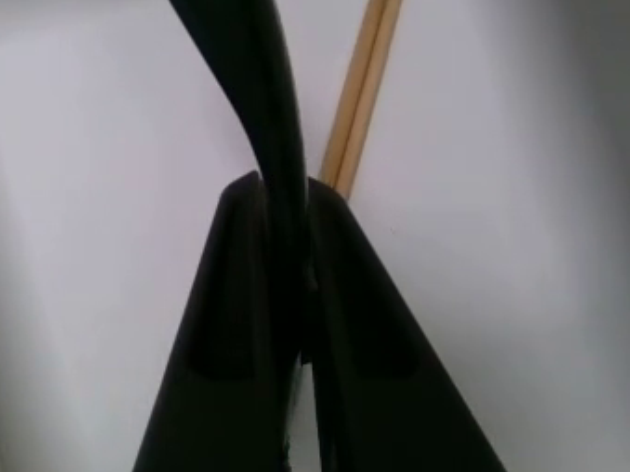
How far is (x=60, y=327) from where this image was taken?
0.223m

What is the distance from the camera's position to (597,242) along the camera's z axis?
229 millimetres

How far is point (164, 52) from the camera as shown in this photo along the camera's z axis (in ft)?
0.727

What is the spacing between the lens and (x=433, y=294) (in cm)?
22.7

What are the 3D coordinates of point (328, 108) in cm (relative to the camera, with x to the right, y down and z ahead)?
(0.4, -4.7, 22.7)

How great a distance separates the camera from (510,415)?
22.8cm

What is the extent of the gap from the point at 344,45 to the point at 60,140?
114 millimetres

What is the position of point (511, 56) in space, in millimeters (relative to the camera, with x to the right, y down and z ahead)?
(71, -65, 228)

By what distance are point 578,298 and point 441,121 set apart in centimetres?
8.0

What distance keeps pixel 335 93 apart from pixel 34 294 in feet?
0.452

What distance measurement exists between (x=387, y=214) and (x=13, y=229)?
143 millimetres

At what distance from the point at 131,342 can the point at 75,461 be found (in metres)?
0.051

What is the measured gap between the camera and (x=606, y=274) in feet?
0.753

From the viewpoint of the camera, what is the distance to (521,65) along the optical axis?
22.8 centimetres

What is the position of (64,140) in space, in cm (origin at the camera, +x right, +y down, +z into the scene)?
(-9.7, -3.7, 22.3)

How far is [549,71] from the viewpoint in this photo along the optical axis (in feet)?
0.750

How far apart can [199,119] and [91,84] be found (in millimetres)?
45

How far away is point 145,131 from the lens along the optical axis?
221 millimetres
